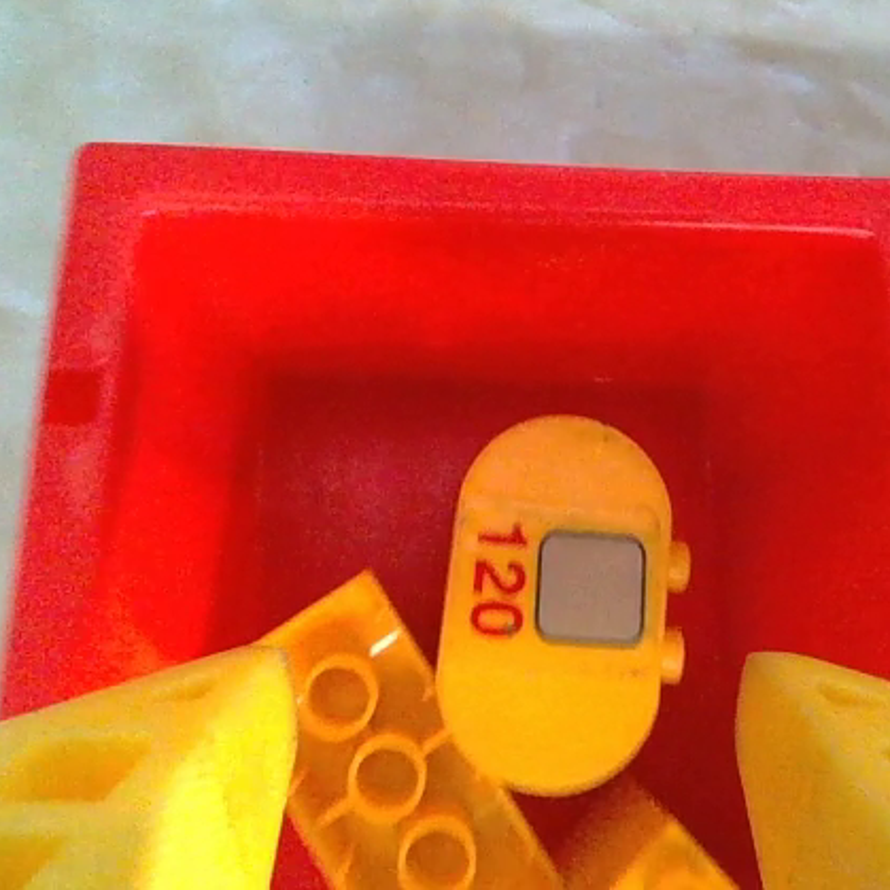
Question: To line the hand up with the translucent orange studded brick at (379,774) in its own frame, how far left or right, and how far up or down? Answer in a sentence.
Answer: The alignment correction needed for the translucent orange studded brick at (379,774) in the gripper's own frame is 2.4 centimetres left and 5.2 centimetres down.

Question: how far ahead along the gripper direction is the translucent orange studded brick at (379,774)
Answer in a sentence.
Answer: In the gripper's forward direction, the gap from the tips to the translucent orange studded brick at (379,774) measures 3.1 centimetres.

